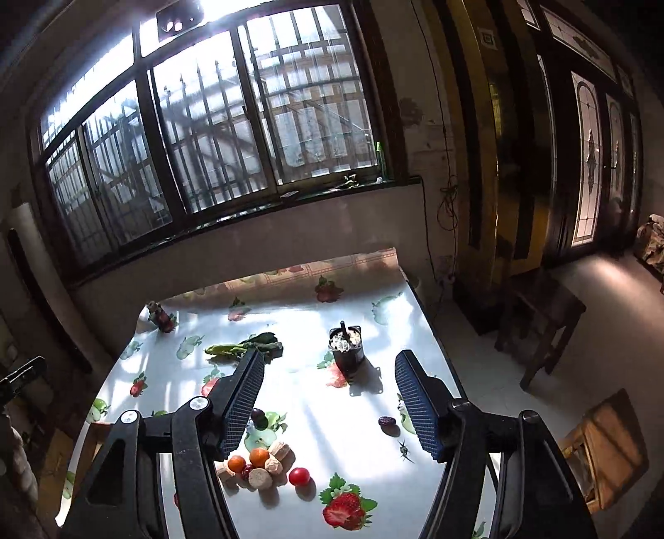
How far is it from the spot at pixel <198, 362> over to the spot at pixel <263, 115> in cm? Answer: That's roughly 117.3 cm.
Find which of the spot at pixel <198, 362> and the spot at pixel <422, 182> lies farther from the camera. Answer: The spot at pixel <422, 182>, I'd say.
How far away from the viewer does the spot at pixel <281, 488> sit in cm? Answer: Estimated at 28.0 cm.
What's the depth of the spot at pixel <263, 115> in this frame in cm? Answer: Somewhere near 105.4 cm.
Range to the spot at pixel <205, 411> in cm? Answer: About 7.2 cm.
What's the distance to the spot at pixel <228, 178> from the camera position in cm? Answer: Approximately 124.3 cm.
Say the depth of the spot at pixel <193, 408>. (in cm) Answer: Estimated at 7.1 cm.
